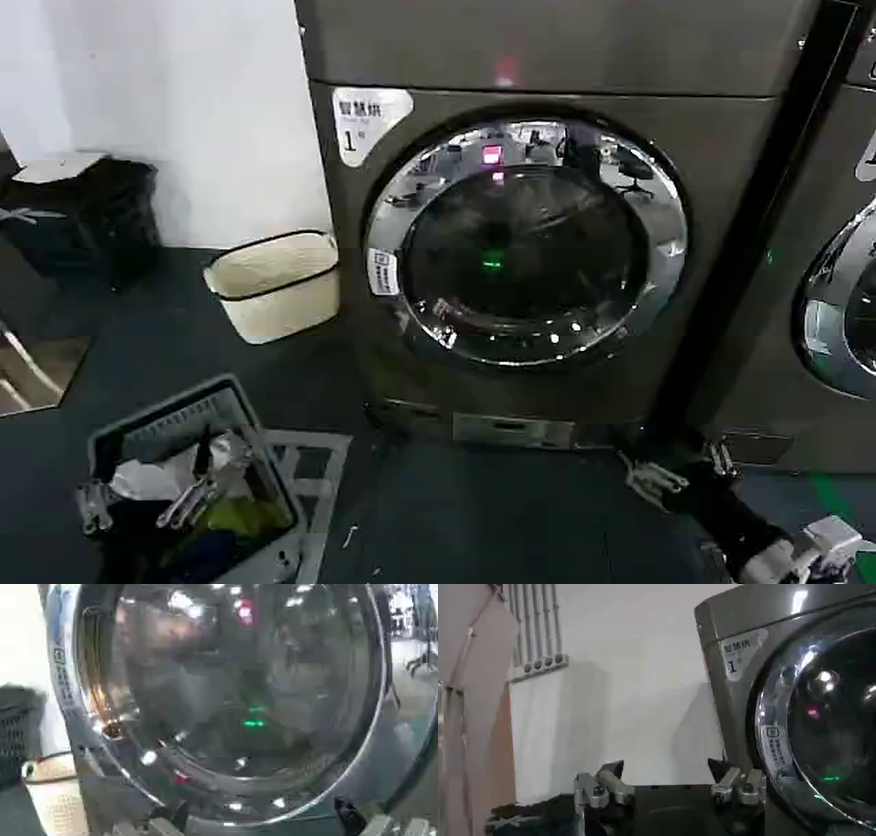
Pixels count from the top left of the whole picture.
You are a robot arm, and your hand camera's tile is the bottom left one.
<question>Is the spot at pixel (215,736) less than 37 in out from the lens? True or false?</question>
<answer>true</answer>
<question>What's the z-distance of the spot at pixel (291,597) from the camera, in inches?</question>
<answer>20.5</answer>
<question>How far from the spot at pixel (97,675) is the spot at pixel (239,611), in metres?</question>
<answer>0.239</answer>
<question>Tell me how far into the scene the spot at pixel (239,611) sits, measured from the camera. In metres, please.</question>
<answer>0.543</answer>
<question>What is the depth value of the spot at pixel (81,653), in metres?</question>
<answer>0.591</answer>
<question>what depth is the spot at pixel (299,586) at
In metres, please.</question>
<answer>0.513</answer>
